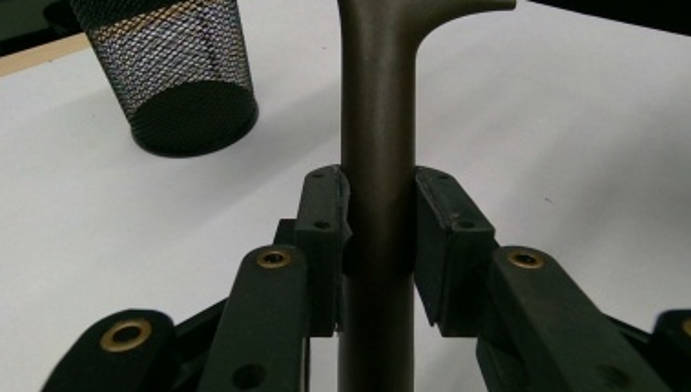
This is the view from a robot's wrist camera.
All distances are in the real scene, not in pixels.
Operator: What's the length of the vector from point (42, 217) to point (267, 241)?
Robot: Around 4.9 inches.
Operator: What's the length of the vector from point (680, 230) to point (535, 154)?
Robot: Around 3.3 inches.
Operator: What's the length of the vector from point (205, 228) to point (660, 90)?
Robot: Around 13.3 inches.
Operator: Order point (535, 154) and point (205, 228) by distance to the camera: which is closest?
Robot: Point (205, 228).
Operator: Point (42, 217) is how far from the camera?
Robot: Around 8.3 inches.
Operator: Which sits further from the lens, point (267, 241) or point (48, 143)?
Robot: Point (48, 143).
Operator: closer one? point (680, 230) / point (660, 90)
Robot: Point (680, 230).
